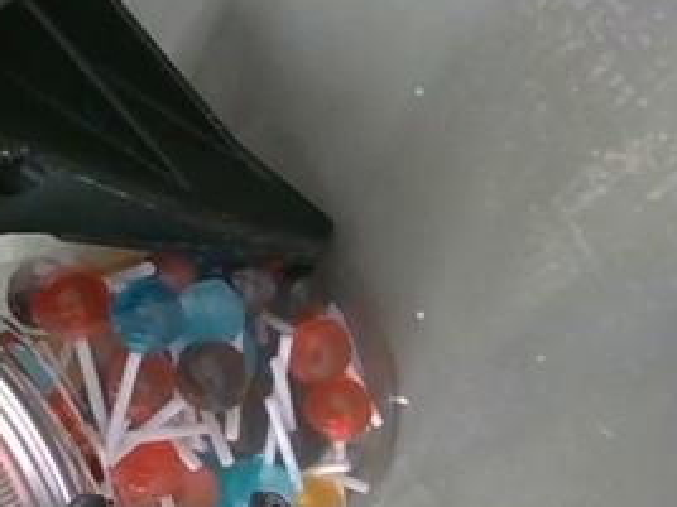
1. Not the pixel distance, the real one: how far is pixel x=92, y=182 from pixel x=69, y=427 (cm)? Number only.
4
2. what's the real distance pixel x=594, y=6 to pixel x=410, y=281
Report lengths in cm. Number only.
6
3. depth from camera for pixel x=594, y=6
Report lengths in cm. Number only.
18
4. please estimate depth for pixel x=637, y=399
Report lengths in cm. Number only.
19
5. Pixel x=92, y=182 is how far from the camera (cm)? Number only.
17
